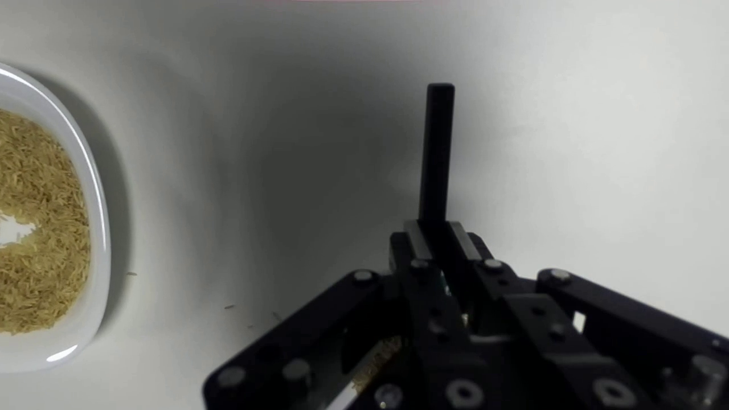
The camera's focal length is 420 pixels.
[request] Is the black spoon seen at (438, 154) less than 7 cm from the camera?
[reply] No.
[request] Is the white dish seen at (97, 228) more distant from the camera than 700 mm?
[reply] No.
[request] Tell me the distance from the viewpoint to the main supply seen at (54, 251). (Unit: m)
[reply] Roughly 0.291 m.
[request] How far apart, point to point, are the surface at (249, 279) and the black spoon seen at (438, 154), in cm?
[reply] Roughly 18.7 cm.
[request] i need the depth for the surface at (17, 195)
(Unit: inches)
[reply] Roughly 11.4 in.
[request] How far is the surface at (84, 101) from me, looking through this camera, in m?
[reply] Roughly 0.279 m.
